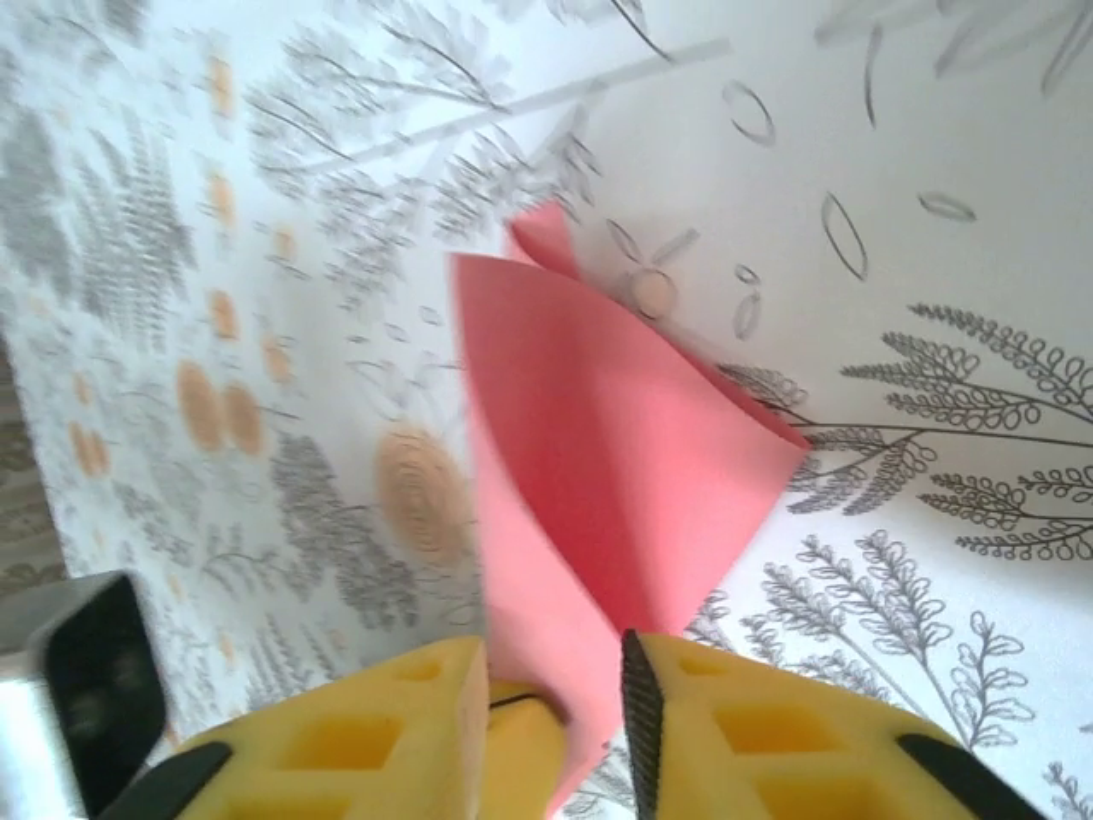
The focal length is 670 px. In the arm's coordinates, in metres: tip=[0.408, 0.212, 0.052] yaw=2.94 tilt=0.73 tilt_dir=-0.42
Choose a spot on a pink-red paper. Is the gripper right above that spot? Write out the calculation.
Pink-red paper: pixel (632, 470)
Where the gripper would land: (713, 545)
Offset right in the image ≈ -0.016 m
Offset up in the image ≈ 0.012 m
Image right, in the arm's axes = (cos(yaw), sin(yaw)) = (cos(2.94), sin(2.94)) = (-0.980, 0.200)
Image up, in the arm's axes = (-sin(yaw), cos(yaw)) = (-0.200, -0.980)
Move = offset right × image right + offset up × image up = -0.016 × (-0.980, 0.200) + 0.012 × (-0.200, -0.980) = (0.013, -0.015) m
New position = tip + move = (0.408, 0.212) + (0.013, -0.015) = (0.421, 0.197) m
Distance to move = √(0.013² + (-0.015)²) = 0.01985 m
Lined up (within 0.02 m)? 0.01985 < 0.02, so yes
